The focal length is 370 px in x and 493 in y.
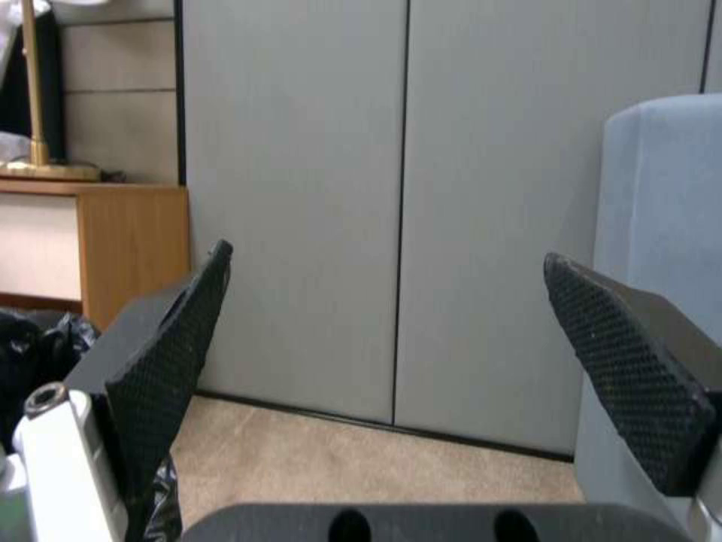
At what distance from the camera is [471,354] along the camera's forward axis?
803 mm

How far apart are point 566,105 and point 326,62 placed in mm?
503

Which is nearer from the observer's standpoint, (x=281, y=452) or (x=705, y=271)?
(x=705, y=271)

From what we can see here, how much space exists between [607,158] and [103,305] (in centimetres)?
97.6

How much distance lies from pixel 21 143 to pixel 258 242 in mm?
665

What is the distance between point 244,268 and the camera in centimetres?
93.3

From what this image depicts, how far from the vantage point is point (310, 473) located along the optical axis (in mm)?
695

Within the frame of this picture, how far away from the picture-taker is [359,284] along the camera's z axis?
856mm

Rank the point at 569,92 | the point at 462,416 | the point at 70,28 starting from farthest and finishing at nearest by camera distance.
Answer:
the point at 70,28 > the point at 462,416 > the point at 569,92

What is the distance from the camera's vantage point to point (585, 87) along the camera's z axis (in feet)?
2.26

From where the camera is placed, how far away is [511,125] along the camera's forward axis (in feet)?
2.40

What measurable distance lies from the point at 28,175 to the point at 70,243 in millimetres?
207

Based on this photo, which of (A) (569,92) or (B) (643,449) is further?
(A) (569,92)

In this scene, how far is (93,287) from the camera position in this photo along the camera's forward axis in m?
0.69

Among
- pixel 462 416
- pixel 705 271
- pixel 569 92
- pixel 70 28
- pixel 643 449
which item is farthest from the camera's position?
pixel 70 28

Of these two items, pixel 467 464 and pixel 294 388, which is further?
pixel 294 388

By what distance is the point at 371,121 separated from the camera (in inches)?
31.88

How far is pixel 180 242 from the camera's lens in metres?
0.93

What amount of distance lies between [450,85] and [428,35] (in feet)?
0.30

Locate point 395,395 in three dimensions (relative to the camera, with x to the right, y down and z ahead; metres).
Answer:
(0.081, 0.214, 0.862)

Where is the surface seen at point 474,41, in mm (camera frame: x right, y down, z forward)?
(230, -352, 735)

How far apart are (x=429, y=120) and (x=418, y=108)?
0.03m

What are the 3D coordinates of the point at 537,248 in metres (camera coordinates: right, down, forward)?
(0.359, -0.039, 0.746)
